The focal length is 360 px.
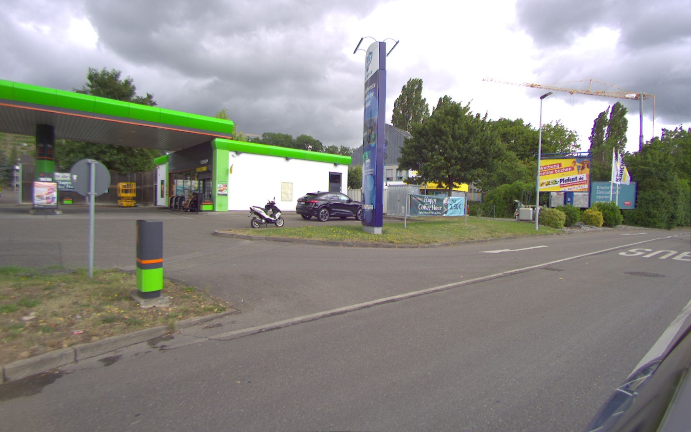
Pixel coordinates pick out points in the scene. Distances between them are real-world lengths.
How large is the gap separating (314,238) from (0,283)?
8128mm

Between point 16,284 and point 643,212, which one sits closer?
point 16,284

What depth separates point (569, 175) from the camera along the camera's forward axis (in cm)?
2825

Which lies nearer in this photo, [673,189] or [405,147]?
[405,147]

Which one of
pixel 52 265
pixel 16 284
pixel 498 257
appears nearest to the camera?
pixel 16 284

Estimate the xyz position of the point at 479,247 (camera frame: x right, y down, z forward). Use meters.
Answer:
(5.17, 1.29, 13.37)

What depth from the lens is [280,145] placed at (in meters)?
23.8

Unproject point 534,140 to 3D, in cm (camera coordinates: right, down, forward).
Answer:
(3282, -1162, 6042)

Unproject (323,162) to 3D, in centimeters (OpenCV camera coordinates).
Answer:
(-129, -343, 2601)

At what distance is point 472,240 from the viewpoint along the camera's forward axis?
598 inches

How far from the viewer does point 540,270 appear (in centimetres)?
913

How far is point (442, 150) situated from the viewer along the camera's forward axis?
2403 cm

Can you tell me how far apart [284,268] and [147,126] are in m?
15.4

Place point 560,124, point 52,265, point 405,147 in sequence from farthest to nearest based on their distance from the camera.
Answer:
point 560,124, point 405,147, point 52,265

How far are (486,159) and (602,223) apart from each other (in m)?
13.7

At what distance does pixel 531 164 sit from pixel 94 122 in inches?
2190

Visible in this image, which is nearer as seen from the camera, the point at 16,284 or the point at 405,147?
the point at 16,284

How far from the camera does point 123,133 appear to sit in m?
21.4

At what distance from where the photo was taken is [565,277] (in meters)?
8.33

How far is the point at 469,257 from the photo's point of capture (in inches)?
428

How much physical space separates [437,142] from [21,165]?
115ft

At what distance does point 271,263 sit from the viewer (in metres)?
8.35

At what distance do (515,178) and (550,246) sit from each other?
114 ft
